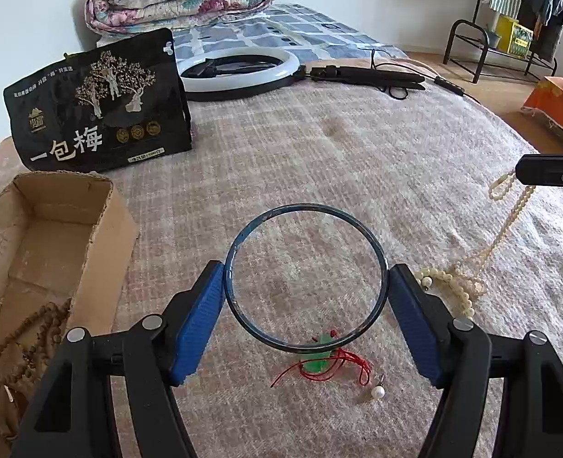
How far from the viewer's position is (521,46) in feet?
3.892

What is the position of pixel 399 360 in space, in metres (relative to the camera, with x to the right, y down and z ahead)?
(0.080, 0.096, 0.172)

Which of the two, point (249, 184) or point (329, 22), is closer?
point (249, 184)

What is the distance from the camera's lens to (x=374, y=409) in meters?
0.152

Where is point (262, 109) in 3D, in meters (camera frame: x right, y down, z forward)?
(-0.029, -0.166, 0.370)

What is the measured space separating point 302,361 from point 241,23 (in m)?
1.056

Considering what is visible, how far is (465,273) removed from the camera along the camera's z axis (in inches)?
8.24

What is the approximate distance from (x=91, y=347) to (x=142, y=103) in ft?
0.876

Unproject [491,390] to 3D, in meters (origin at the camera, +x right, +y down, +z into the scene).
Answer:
(0.154, 0.133, 0.144)

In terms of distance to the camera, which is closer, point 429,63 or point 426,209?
point 426,209

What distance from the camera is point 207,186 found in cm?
27.7

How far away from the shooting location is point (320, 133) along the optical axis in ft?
1.100

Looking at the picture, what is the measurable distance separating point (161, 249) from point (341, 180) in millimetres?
186

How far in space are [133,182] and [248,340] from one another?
212 mm

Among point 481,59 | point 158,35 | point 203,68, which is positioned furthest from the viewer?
point 481,59

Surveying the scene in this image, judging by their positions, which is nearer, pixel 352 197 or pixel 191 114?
pixel 352 197

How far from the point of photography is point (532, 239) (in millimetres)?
224

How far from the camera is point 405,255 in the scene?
0.225 metres

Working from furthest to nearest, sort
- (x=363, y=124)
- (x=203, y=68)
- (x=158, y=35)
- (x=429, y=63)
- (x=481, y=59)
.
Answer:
(x=429, y=63) → (x=481, y=59) → (x=203, y=68) → (x=363, y=124) → (x=158, y=35)

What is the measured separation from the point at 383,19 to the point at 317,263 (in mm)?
1887

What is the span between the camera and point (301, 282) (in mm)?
213

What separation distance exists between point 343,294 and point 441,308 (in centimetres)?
12.7

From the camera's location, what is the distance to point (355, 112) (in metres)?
0.369
